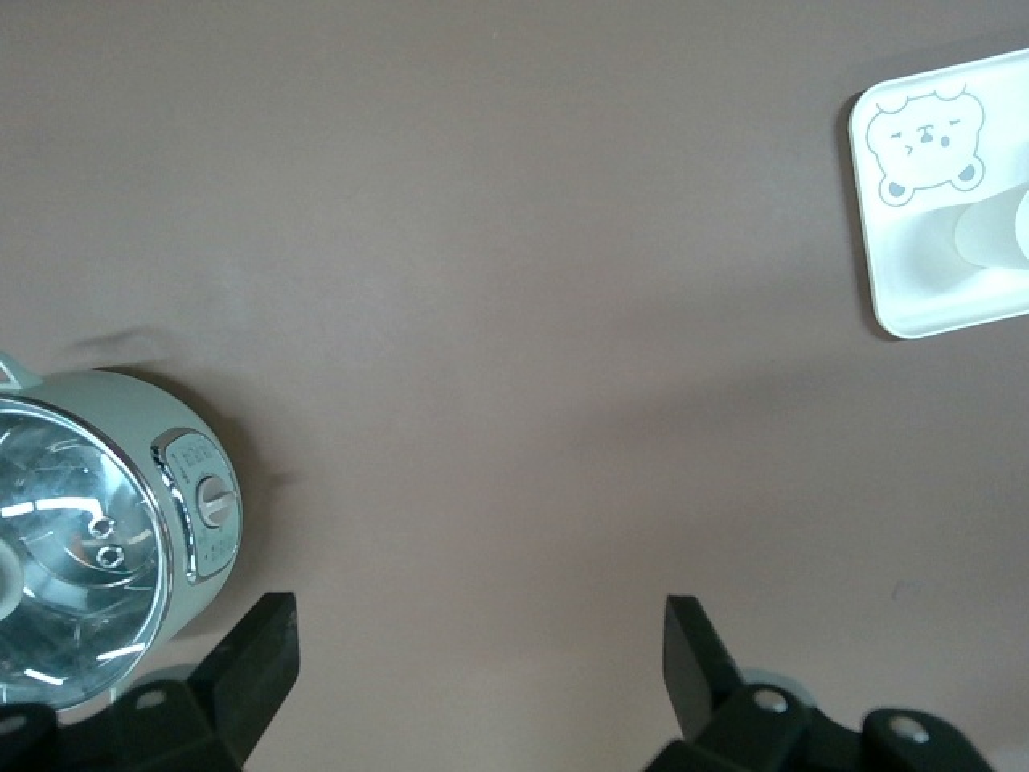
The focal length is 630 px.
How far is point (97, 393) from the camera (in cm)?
47.5
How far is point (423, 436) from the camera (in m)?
0.572
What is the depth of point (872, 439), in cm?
57.5
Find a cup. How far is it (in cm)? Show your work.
Position in the image: (991, 232)
Edges: (992, 198), (992, 266)
Size in the image = 266 - 198 = 68 px
Physical size: about 5.6 cm
Depth = focal length * physical size / size in the image = 630 * 5.6 / 68 = 51.9 cm
